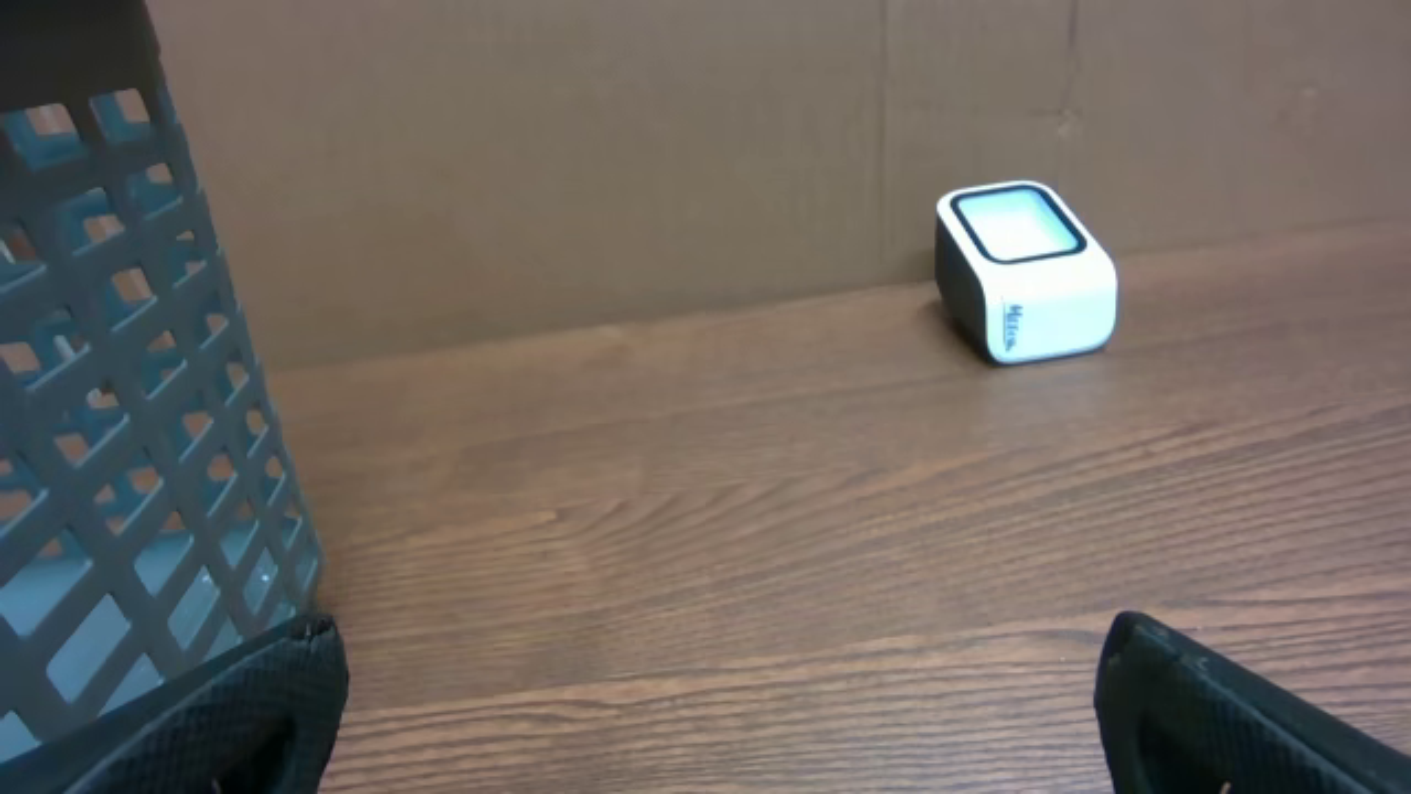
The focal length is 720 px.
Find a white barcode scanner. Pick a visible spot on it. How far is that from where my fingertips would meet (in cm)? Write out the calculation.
Where the fingertips would meet: at (702, 653), depth ≈ 9.5 cm
White barcode scanner: at (1026, 270), depth ≈ 46.7 cm
Ahead = object depth − fingertip depth = 46.7 − 9.5 = 37.2 cm
Right of the fingertips ≈ 20.8 cm
Down from the fingertips ≈ -11.9 cm
Total distance = √(ahead² + right² + down²) = √(37.2² + 20.8² + (-11.9)²) = 44.3 cm
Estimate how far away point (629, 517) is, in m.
0.396
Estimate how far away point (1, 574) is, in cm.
16.0
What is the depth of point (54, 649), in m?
0.172
